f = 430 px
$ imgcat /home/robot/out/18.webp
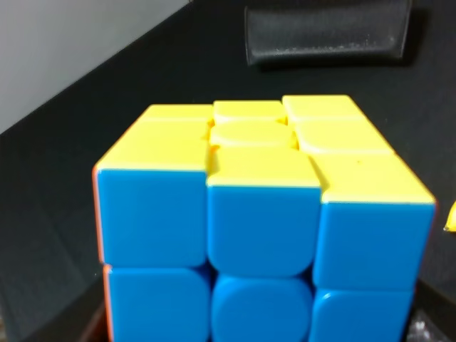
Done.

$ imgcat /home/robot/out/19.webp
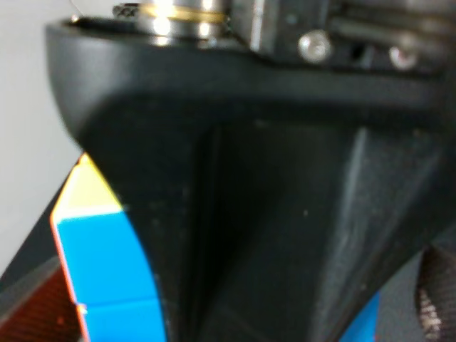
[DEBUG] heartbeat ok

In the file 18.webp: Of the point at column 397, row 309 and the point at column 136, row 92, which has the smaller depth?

point at column 397, row 309

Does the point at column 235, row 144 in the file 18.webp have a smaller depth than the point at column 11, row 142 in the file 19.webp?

Yes.

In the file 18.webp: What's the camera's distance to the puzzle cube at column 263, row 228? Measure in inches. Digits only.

2.8

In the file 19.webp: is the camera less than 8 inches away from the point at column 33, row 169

No.

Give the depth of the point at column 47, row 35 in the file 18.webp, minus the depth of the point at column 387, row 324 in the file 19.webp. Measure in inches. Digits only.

8.1

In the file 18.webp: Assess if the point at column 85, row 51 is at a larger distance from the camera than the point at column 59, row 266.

Yes.

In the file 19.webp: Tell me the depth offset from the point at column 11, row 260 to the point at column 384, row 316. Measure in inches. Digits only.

-6.3

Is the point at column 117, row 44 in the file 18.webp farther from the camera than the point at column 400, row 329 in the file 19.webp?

Yes.

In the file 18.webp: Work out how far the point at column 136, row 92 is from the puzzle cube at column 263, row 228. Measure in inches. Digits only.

19.8

